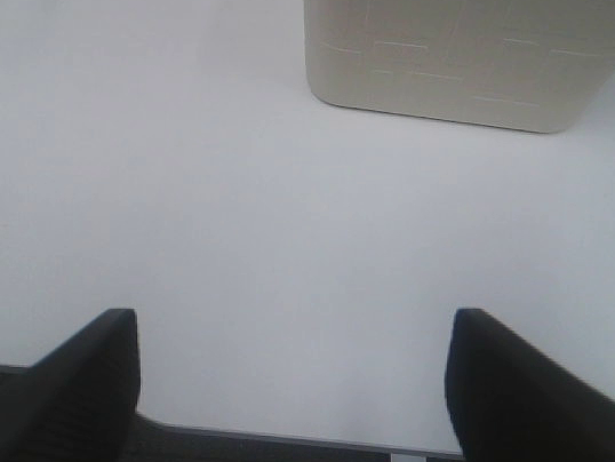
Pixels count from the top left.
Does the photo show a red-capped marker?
no

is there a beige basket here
yes

